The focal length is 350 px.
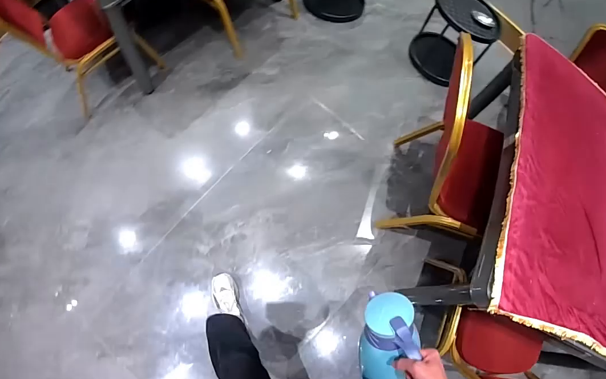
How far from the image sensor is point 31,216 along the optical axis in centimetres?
125.8

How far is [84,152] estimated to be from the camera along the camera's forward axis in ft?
4.60

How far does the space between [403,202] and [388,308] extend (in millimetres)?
1004

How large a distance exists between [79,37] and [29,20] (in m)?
0.24

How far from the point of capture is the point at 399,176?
5.118ft

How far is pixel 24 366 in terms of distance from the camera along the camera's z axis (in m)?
1.02

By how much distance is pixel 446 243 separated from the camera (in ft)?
4.80

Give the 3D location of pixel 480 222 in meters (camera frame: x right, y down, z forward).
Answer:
(0.651, 0.103, 1.166)

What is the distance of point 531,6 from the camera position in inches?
54.69

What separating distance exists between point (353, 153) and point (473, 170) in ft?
1.89

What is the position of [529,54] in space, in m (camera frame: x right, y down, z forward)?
(0.763, -0.477, 0.941)

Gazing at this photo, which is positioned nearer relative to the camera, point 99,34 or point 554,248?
point 554,248

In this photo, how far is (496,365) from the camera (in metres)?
1.01

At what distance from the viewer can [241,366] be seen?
2.696 ft

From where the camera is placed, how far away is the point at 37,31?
38.54 inches

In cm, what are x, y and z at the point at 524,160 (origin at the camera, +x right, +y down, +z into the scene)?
(60.2, -9.5, 82.1)

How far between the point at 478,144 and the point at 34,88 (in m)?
2.08

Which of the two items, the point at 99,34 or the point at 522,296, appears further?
the point at 99,34

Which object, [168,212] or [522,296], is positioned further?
[168,212]

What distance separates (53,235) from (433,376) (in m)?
1.53

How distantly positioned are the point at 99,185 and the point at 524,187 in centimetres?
157.9
